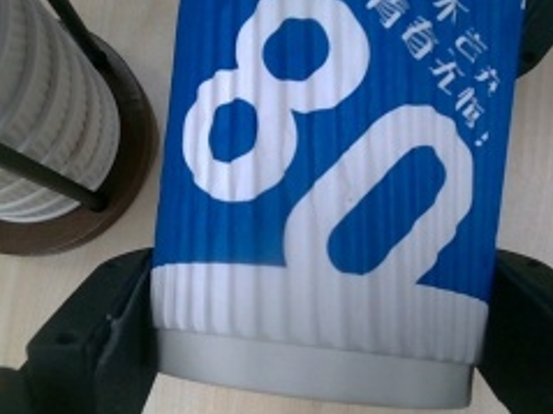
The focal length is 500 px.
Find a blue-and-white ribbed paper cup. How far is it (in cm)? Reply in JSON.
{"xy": [345, 70], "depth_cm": 6.6}
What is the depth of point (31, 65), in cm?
14.4
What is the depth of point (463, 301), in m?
0.073
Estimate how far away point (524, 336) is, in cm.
7.8
